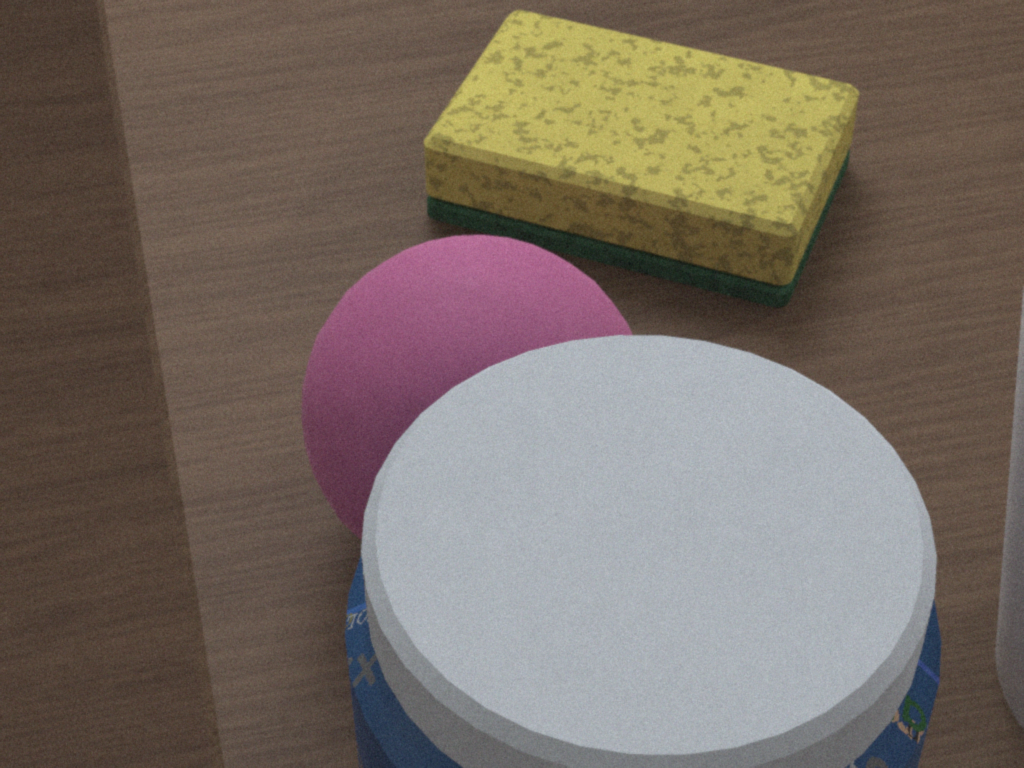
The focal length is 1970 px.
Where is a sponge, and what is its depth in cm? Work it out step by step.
Position in the image: (643, 156)
Opposite edges: (450, 102), (832, 201)
Size in pixels = sqrt((832 - 450)^2 + (201 - 102)^2) = 395 px
True size ≈ 9.2 cm
Distance = focal length * true size / size in pixels = 1970 * 9.2 / 395 = 45.9 cm
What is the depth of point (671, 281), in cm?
45.2
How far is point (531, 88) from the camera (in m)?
0.464
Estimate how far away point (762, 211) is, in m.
0.432
